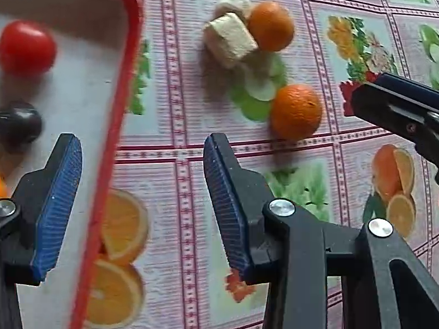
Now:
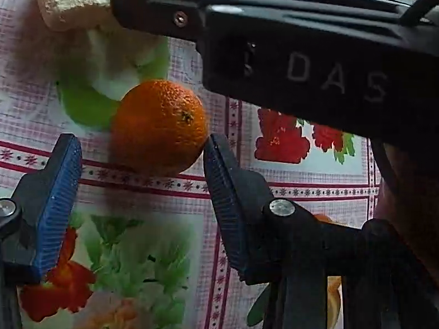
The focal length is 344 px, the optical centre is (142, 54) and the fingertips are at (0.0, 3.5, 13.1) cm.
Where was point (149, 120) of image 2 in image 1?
[290, 111]
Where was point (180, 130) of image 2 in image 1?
[308, 112]
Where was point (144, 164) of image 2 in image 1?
[291, 135]
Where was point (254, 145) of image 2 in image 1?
[342, 108]
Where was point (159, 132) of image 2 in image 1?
[297, 116]
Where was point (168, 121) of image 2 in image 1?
[301, 109]
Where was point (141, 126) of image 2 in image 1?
[286, 115]
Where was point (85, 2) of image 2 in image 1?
[249, 49]
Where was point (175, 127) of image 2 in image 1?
[305, 112]
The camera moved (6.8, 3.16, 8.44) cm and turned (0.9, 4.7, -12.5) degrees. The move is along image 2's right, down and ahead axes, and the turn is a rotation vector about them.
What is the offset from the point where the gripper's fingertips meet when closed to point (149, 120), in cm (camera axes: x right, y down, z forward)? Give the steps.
In image 1: (290, 111)
Lens distortion: too large to triangulate
Estimated depth: about 12.0 cm
Right of the camera = (x - centre x) * depth / focal length = (149 - 142) * 12.0 / 344 = 0.2 cm
Down from the camera = (y - centre y) * depth / focal length = (120 - 54) * 12.0 / 344 = 2.3 cm
From the fingertips = (right, down, depth) - fingertips = (0.2, 2.3, 12.0) - (0.0, 3.5, 13.1) = (0.2, -1.2, -1.1) cm
Between the fingers? maybe
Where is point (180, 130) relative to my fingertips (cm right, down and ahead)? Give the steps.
In image 1: (308, 112)
Lens distortion: too large to triangulate
Estimated depth: about 12.0 cm
Right of the camera = (x - centre x) * depth / focal length = (180 - 142) * 12.0 / 344 = 1.3 cm
Down from the camera = (y - centre y) * depth / focal length = (130 - 54) * 12.0 / 344 = 2.7 cm
From the fingertips = (right, down, depth) - fingertips = (1.3, 2.7, 12.0) - (0.0, 3.5, 13.1) = (1.3, -0.8, -1.1) cm
Between the fingers? maybe
